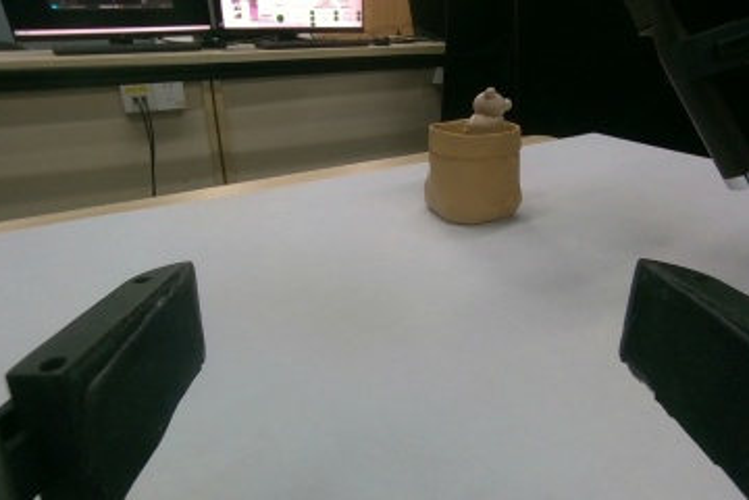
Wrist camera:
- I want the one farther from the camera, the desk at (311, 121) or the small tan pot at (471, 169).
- The desk
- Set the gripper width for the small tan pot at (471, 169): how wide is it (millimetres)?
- 73 mm
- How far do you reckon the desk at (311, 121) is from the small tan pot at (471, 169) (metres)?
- 1.307 m
